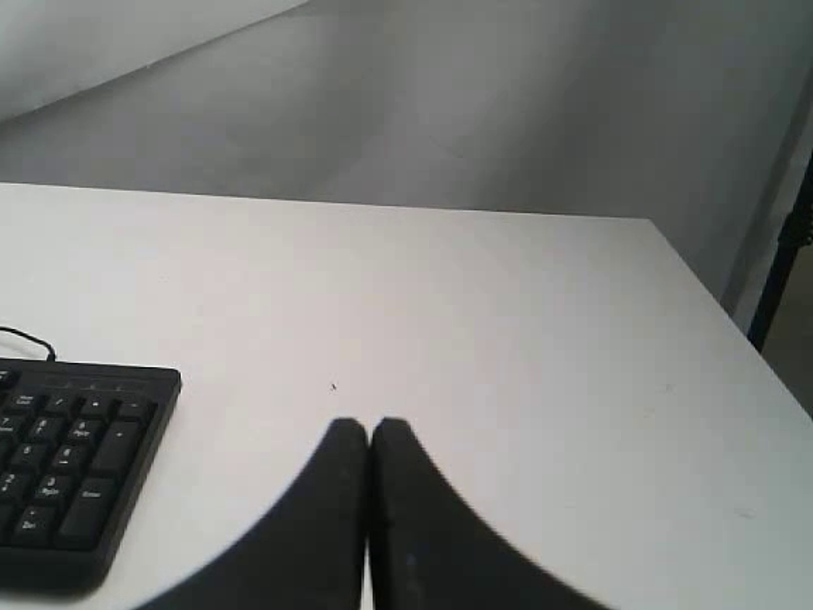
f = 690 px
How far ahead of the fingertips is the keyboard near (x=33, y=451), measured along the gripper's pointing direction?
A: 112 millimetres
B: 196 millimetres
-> B
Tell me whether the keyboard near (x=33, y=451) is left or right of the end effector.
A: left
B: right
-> A
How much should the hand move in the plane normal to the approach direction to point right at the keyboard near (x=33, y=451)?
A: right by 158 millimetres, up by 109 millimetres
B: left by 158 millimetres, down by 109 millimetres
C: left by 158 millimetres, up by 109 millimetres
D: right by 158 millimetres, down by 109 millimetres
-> B
